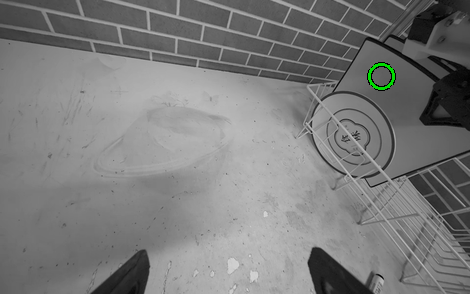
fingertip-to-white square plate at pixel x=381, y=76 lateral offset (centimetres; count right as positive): 30.8
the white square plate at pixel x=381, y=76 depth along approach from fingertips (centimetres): 29.8
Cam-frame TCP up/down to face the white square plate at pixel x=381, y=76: up
